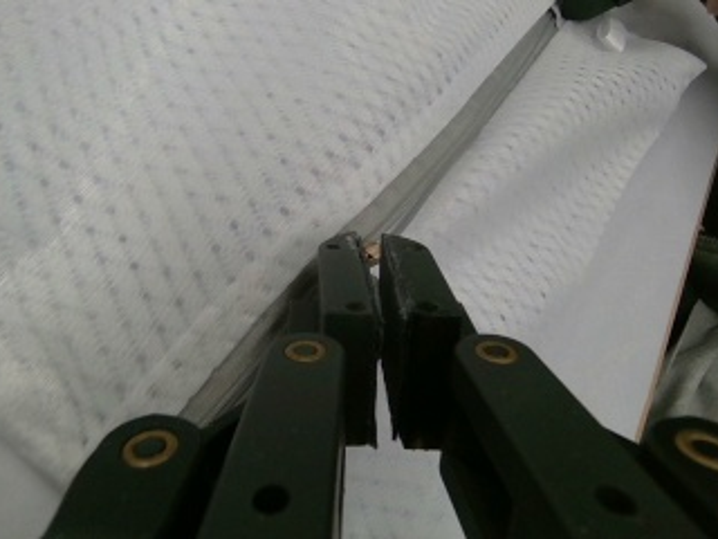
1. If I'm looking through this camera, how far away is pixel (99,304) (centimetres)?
9.9 centimetres
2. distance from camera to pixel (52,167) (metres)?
0.099 metres
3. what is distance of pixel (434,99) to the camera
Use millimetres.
168 millimetres
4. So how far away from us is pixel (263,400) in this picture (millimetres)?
60 millimetres
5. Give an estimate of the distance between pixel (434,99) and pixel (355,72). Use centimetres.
3.2 centimetres
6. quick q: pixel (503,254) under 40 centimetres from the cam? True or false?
true
